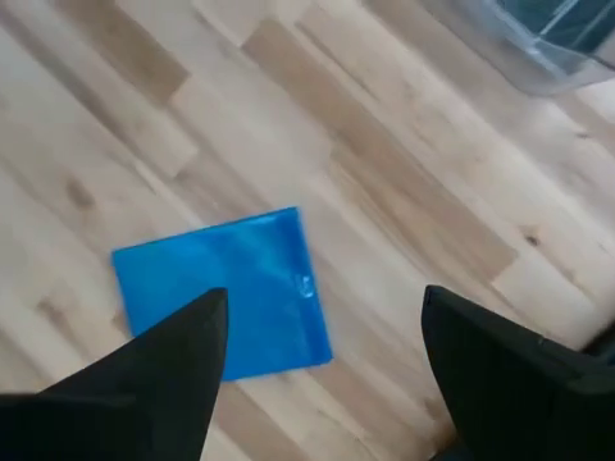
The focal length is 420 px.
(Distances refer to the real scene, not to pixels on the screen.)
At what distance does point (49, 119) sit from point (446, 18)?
0.358 metres

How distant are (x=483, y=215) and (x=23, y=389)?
46.2cm

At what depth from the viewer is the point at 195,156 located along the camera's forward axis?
0.362 meters

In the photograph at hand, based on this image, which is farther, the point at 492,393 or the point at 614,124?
the point at 614,124

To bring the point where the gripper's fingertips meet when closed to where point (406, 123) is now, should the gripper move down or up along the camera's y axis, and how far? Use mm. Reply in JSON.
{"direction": "up", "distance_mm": 107}

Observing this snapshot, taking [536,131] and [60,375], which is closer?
[536,131]

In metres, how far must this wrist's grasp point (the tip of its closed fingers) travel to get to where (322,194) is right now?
0.250

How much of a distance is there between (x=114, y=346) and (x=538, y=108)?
1.386 ft

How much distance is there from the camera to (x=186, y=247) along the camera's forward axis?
358mm

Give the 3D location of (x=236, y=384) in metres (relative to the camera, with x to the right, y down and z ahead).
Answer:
(-0.065, 0.142, 0.375)

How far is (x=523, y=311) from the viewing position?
34.9 centimetres

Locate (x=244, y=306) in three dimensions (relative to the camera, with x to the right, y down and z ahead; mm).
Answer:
(-55, 66, 357)

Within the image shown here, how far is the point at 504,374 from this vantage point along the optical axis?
0.072m

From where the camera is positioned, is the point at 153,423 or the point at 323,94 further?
the point at 323,94

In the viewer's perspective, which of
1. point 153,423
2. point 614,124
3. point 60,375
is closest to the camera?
point 153,423

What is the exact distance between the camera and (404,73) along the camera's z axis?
341mm

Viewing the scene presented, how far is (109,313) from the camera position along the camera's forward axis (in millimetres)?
380

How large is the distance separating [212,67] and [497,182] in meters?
0.258

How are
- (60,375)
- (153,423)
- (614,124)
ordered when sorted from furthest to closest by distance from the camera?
(60,375) > (614,124) > (153,423)

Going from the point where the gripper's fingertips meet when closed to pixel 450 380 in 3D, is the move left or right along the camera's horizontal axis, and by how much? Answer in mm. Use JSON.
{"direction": "right", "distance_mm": 26}

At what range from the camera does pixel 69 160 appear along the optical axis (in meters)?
0.372

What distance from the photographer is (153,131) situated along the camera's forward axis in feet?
1.192

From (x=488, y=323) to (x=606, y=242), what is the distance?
32.6cm

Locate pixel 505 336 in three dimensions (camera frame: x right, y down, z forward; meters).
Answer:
(0.036, 0.019, 0.076)

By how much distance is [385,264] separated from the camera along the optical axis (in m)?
0.355

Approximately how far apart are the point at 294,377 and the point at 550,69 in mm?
322

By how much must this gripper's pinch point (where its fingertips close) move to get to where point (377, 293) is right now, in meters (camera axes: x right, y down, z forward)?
(0.054, 0.035, 0.248)
